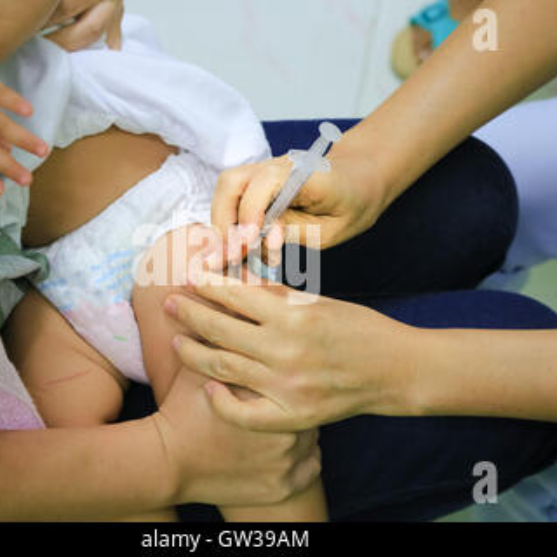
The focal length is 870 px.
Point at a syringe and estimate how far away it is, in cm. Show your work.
Pixel: (293, 190)
Endpoints: (253, 272), (329, 122)
Span in pixels = √((329 − 253)² + (272 − 122)²) = 168 px
Actual span ≈ 10.0 cm
Distance = focal length × actual span / span in pixels = 870 × 10.0 / 168 = 51.8 cm
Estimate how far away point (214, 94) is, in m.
0.634
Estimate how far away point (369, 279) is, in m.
0.685
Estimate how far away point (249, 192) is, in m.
0.554
